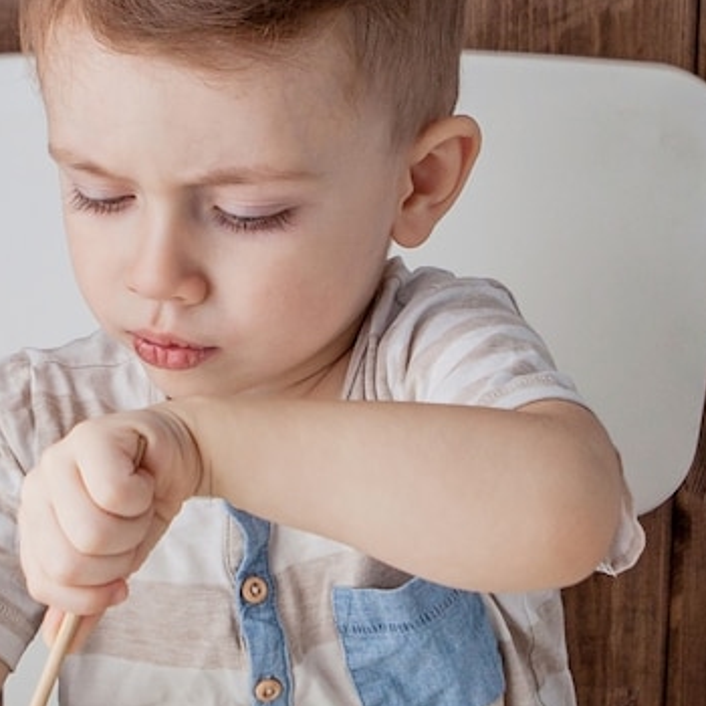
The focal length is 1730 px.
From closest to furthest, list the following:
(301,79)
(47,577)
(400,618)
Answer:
1. (47,577)
2. (301,79)
3. (400,618)

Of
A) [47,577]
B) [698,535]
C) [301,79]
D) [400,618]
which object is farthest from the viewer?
[698,535]

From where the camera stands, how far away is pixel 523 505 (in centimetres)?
79

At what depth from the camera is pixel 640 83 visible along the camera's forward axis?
131cm

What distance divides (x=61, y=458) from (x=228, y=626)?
487 millimetres

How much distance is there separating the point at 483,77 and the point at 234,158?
1.39 feet

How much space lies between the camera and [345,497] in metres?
0.76

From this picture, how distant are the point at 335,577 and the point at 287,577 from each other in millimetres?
34

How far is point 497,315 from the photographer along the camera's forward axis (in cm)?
106

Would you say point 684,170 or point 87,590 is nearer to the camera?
point 87,590

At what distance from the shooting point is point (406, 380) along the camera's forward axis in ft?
3.55

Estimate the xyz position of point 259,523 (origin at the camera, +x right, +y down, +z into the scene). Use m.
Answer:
(-0.06, 0.11, 1.13)

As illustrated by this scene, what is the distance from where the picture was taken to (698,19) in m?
1.46

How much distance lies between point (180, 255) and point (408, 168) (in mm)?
195

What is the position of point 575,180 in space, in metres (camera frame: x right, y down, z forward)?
(0.17, -0.13, 1.30)

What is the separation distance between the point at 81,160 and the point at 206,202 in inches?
2.8

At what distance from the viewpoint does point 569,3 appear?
1.44 metres

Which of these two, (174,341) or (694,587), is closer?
(174,341)

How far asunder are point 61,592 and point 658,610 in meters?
0.95

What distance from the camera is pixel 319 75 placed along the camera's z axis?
95 centimetres

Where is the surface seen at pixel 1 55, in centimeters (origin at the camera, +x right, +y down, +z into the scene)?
(-27, -23, 132)

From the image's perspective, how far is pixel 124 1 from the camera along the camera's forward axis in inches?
36.5
